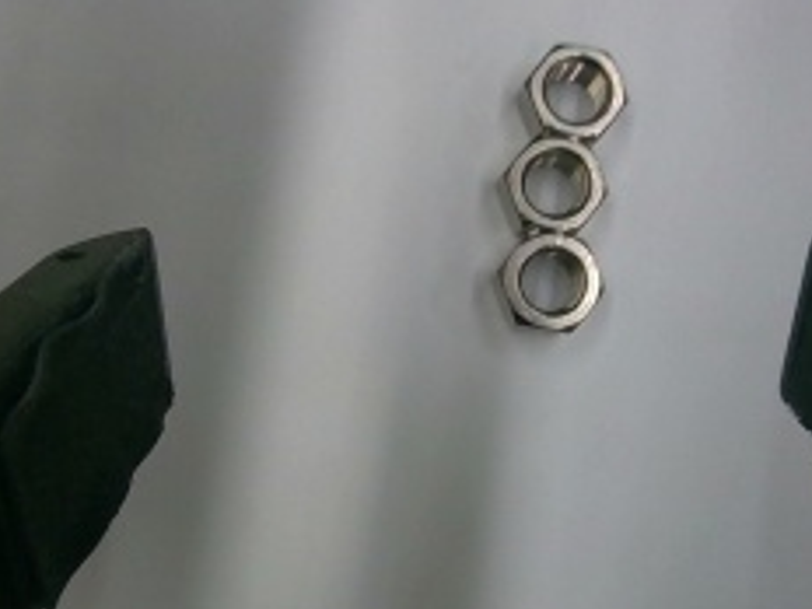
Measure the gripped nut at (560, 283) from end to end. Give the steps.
True size ≈ 2.2 cm
Edge pixels: (502, 283), (600, 283)
Size in the image = 600 − 502 = 98 px
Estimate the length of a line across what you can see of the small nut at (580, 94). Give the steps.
True size ≈ 2.2 cm
Edge pixels: (526, 94), (624, 94)
Size in the image = 624 − 526 = 98 px
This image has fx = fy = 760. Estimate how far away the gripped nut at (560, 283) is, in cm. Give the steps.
Depth = focal length × true size / size in the image = 760 × 2.2 / 98 = 17.1 cm
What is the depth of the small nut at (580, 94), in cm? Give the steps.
Depth = focal length × true size / size in the image = 760 × 2.2 / 98 = 17.1 cm
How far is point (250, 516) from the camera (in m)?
0.17
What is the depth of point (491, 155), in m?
0.18
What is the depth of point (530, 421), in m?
0.18
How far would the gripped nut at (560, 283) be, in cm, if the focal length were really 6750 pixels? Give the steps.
Depth = focal length × true size / size in the image = 6750 × 2.2 / 98 = 151.5 cm
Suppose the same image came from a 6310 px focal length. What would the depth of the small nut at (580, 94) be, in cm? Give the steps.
Depth = focal length × true size / size in the image = 6310 × 2.2 / 98 = 141.7 cm
